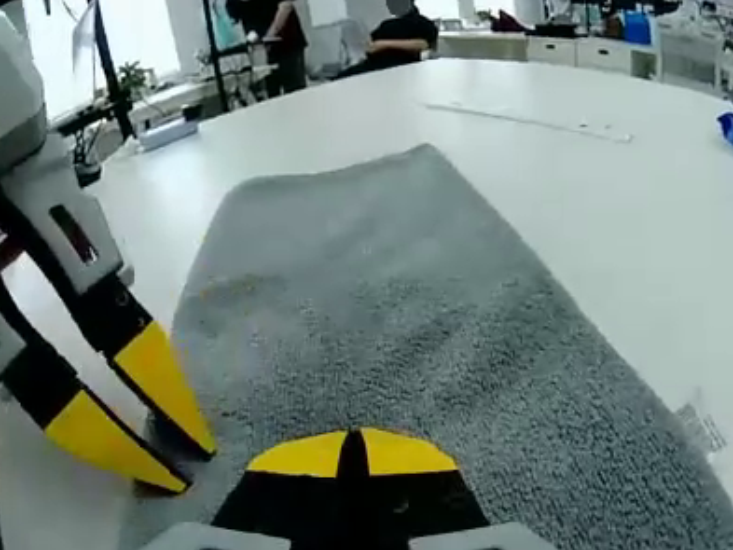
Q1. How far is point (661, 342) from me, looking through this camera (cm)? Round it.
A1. about 14cm

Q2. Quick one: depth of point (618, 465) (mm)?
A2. about 96mm

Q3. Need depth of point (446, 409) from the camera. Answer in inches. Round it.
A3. about 5in

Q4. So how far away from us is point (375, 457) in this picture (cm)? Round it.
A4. about 9cm

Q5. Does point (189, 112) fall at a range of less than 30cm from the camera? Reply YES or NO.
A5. NO

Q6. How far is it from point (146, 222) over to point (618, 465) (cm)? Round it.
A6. about 38cm

